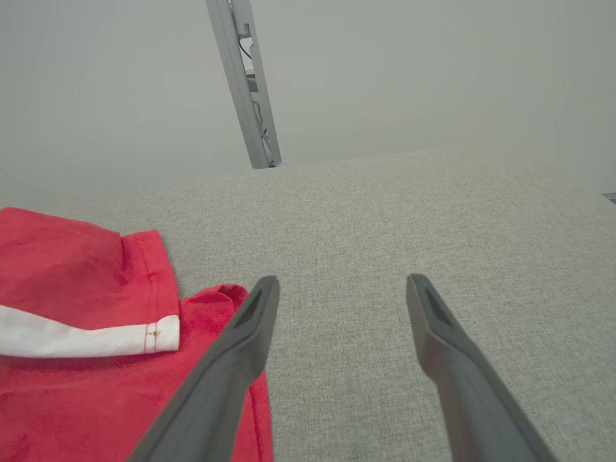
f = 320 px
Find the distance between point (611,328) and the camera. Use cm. The camera is 17.2 cm from point (611,328).
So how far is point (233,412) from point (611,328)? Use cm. Close to 22.7 cm.
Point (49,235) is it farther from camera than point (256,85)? No.
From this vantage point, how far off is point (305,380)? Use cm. The depth is 17.2 cm.
